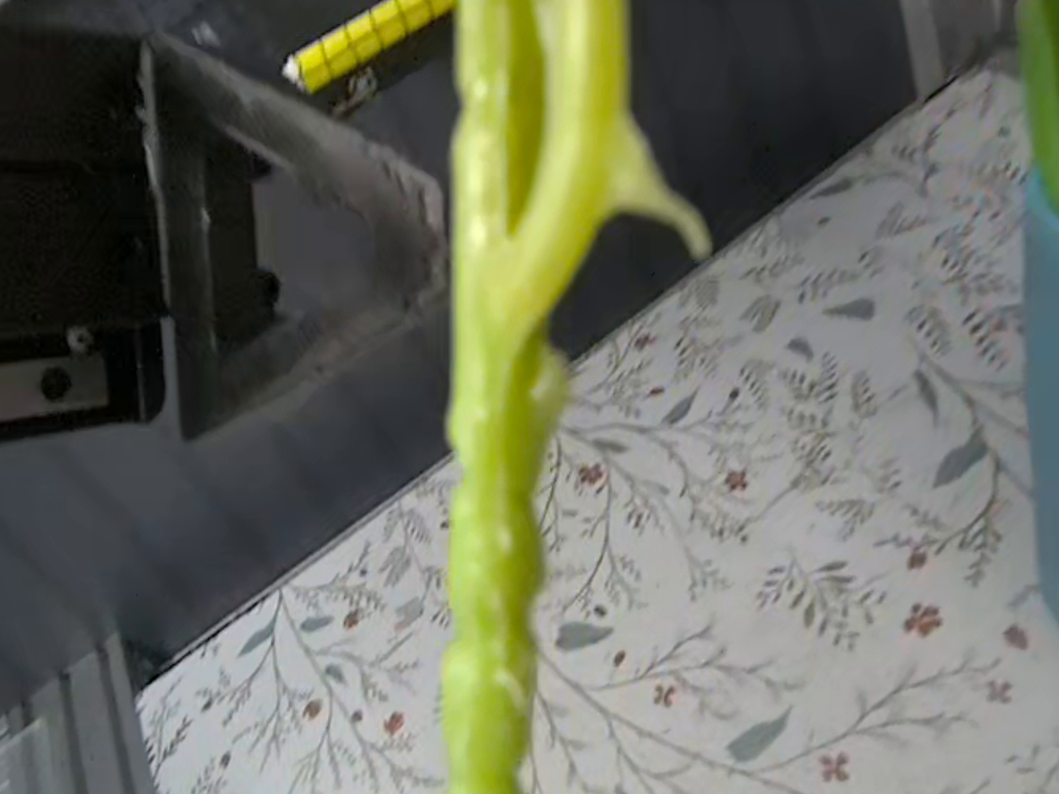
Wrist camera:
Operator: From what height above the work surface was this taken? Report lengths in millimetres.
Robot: ~451 mm
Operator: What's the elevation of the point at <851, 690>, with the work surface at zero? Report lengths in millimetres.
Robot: ~0 mm
